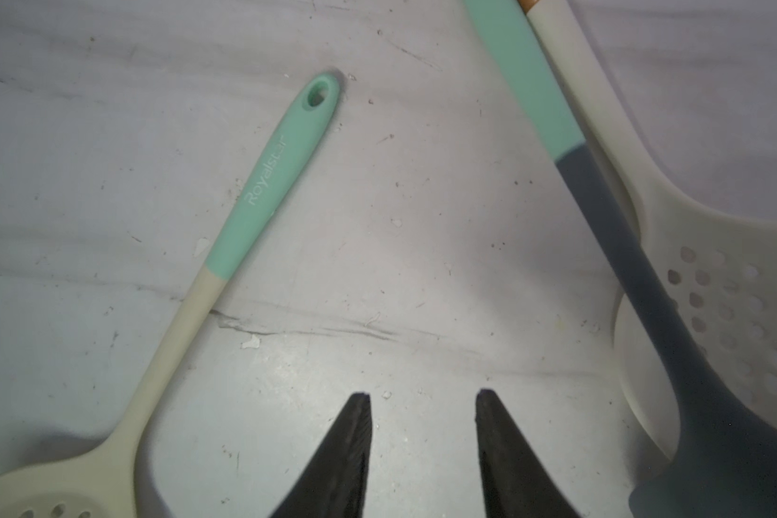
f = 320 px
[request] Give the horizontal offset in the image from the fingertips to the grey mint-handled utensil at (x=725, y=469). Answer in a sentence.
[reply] Measured left/right from the fingertips, the grey mint-handled utensil at (x=725, y=469) sits 12.0 centimeters to the right.
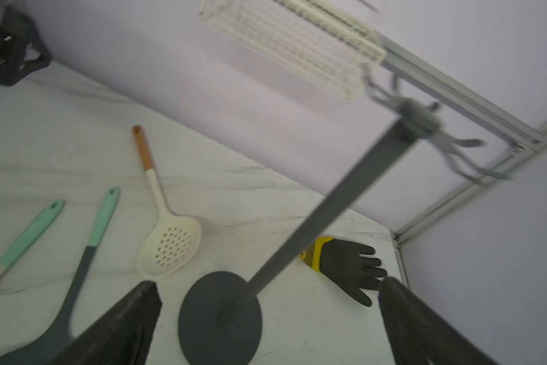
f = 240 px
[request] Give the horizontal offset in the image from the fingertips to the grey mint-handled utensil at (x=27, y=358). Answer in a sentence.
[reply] Measured left/right from the fingertips, the grey mint-handled utensil at (x=27, y=358) sits 28.2 centimeters to the left.
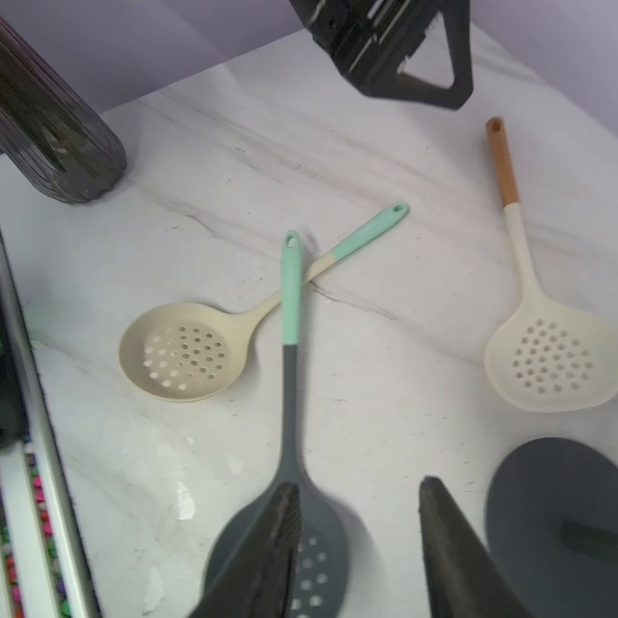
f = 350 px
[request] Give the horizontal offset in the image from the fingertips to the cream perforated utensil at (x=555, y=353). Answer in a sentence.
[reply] Measured left/right from the fingertips, the cream perforated utensil at (x=555, y=353) sits 18.2 centimeters to the right.
